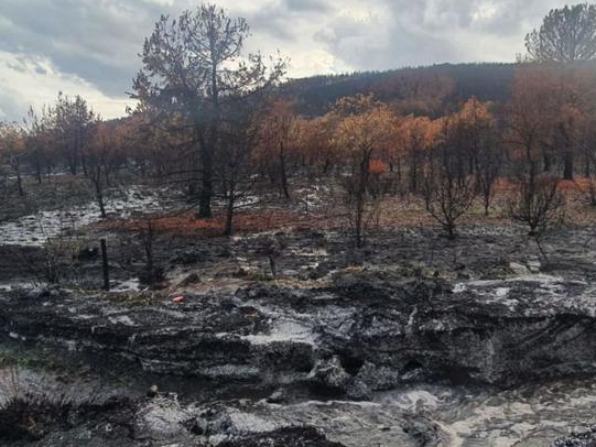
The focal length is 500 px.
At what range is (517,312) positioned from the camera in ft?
29.3

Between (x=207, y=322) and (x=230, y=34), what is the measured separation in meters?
16.9

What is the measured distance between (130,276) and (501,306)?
967 cm

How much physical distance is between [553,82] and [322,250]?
2082cm

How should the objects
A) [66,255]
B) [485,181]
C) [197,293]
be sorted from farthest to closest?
[485,181], [66,255], [197,293]

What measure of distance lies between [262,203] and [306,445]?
74.4ft

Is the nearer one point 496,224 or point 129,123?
point 496,224

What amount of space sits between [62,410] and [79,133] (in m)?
37.9

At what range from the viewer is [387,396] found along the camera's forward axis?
26.6 ft

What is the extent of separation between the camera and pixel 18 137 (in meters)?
50.7

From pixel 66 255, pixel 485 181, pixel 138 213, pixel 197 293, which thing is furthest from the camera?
pixel 138 213

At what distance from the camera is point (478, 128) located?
33.8m

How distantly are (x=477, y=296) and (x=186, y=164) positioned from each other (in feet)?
76.1

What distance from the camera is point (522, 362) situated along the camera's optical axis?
27.6ft

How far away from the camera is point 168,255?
16575mm

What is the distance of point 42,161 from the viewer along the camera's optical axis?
53.8 meters

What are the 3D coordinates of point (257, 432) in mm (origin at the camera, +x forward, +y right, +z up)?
(6913, -512, -2779)

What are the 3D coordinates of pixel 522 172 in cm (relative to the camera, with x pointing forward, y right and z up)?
(2688, 1275, 290)

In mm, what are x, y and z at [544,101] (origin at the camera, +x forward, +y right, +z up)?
(27379, 14408, 7127)

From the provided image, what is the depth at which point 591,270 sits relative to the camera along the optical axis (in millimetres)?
11405

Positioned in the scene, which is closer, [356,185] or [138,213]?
[356,185]

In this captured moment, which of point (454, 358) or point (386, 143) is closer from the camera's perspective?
point (454, 358)

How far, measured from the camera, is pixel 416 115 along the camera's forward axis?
2524 inches
